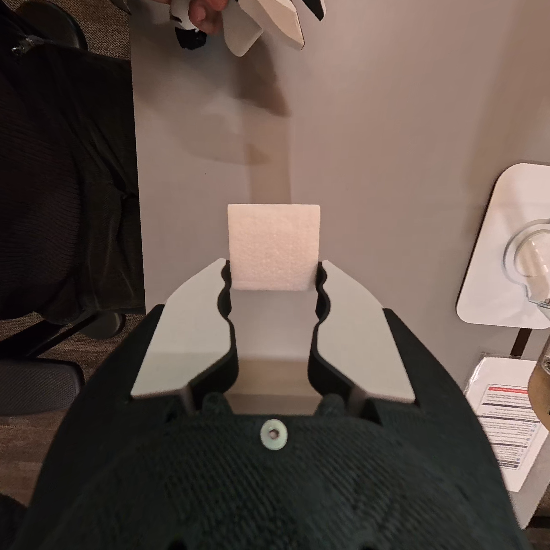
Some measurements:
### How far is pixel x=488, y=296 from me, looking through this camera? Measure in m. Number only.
0.344

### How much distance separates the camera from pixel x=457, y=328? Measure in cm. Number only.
36.1

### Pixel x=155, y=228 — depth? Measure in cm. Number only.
31.3

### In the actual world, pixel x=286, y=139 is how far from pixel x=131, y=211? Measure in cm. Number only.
27.7

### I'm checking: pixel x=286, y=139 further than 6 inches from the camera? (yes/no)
Yes

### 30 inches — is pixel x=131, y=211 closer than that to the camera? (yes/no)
Yes

